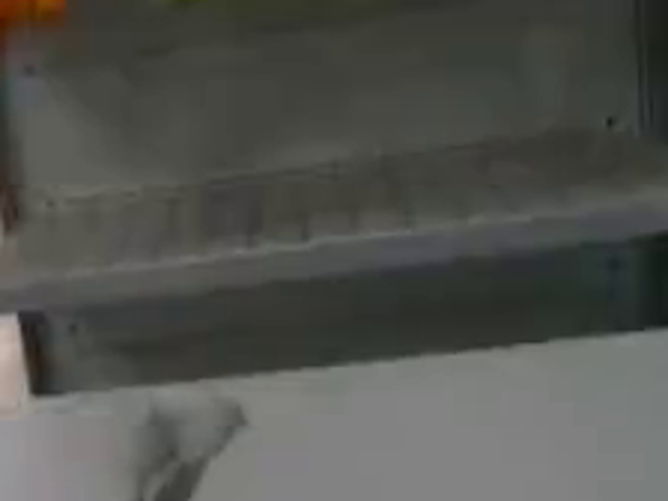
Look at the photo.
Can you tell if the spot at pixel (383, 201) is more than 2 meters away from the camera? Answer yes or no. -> no
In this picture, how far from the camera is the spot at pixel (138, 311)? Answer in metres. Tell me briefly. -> Around 1.45 meters.
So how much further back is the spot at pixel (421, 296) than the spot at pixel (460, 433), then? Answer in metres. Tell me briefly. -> 0.98 meters behind.
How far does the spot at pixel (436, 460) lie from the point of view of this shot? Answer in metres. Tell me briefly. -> Estimated at 0.45 meters.
